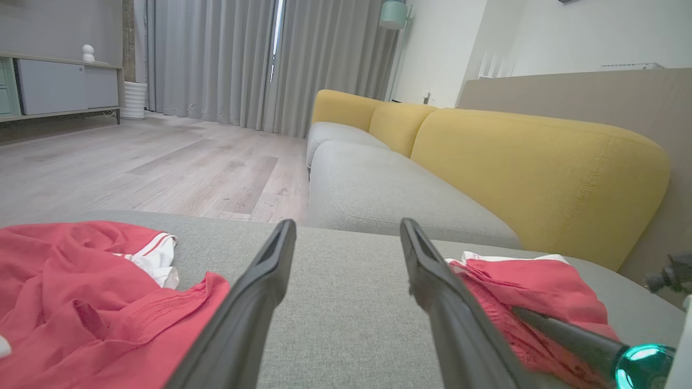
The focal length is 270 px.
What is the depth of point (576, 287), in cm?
27.7
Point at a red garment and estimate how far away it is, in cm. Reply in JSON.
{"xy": [99, 328], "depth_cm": 17.4}
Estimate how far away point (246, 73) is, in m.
3.221
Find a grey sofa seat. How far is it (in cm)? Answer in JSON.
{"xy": [373, 188], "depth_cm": 77.8}
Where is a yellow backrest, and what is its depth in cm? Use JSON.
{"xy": [568, 176], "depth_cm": 68.5}
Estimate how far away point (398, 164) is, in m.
1.175
